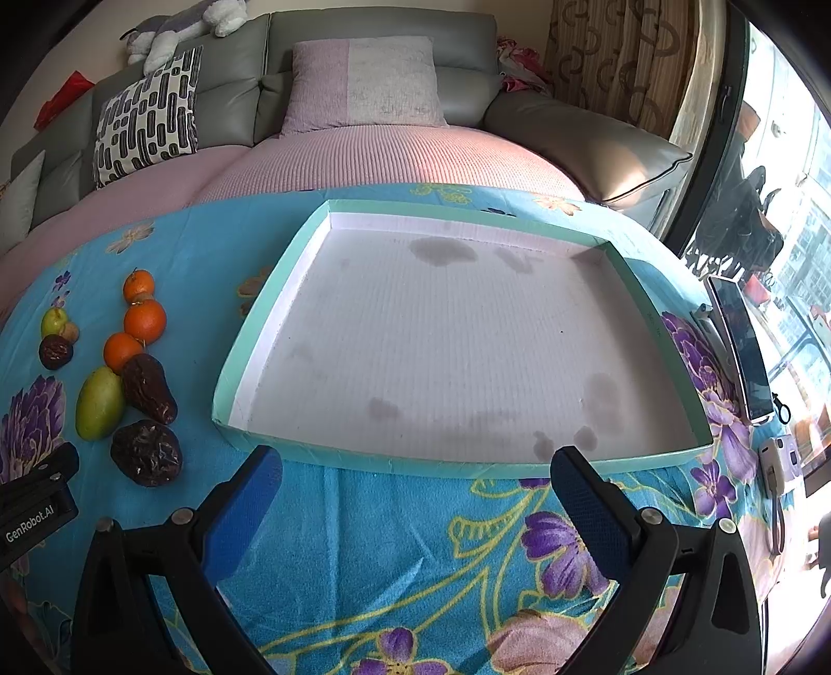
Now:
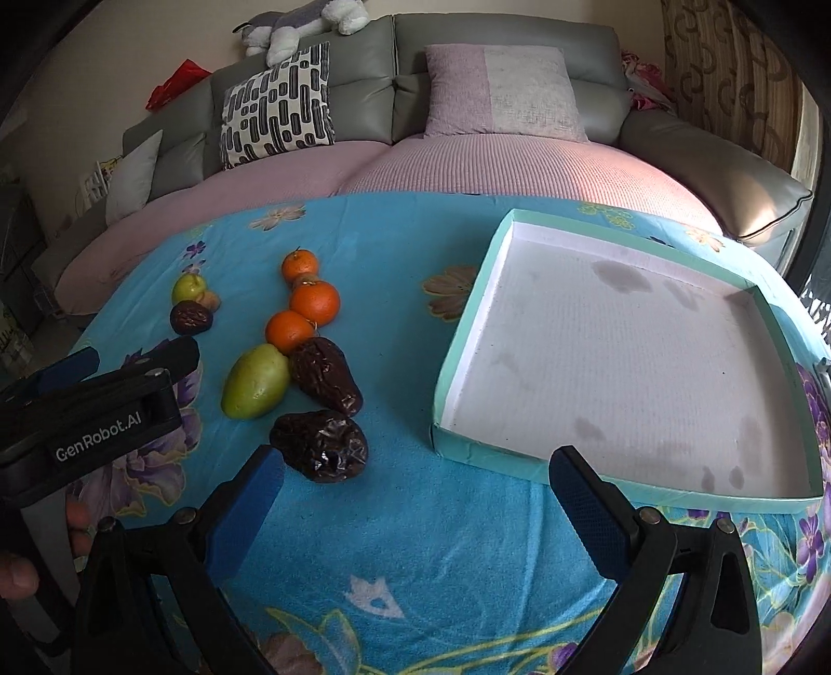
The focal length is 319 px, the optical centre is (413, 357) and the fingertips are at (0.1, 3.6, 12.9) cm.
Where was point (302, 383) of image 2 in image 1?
[130, 399]
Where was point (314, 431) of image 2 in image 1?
[131, 440]
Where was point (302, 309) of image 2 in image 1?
[131, 329]
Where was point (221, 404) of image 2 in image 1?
[76, 428]
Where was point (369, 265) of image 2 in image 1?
[199, 276]
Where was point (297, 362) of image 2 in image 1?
[124, 380]
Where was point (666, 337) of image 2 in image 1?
[487, 305]
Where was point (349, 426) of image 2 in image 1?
[158, 431]
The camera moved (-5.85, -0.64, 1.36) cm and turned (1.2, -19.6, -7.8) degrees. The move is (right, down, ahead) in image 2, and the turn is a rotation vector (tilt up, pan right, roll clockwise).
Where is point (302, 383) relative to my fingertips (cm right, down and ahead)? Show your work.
Same point in image 1: (130, 399)
Lens distortion: too large to triangulate
Depth ≈ 17.8 cm
Right of the camera ≈ -6.5 cm
Down from the camera ≈ 1.6 cm
From the fingertips = (right, down, depth) - fingertips = (-6.5, 1.6, 17.8) - (0.1, 3.6, 12.9) = (-6.6, -2.0, 4.9) cm
Would the fingertips close on that exact spot? no
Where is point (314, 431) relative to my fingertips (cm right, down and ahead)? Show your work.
Same point in image 1: (131, 440)
Lens distortion: too large to triangulate
Depth ≈ 14.1 cm
Right of the camera ≈ -4.6 cm
Down from the camera ≈ 3.5 cm
From the fingertips = (right, down, depth) - fingertips = (-4.6, 3.5, 14.1) - (0.1, 3.6, 12.9) = (-4.7, -0.1, 1.2) cm
Would the fingertips close on that exact spot? maybe
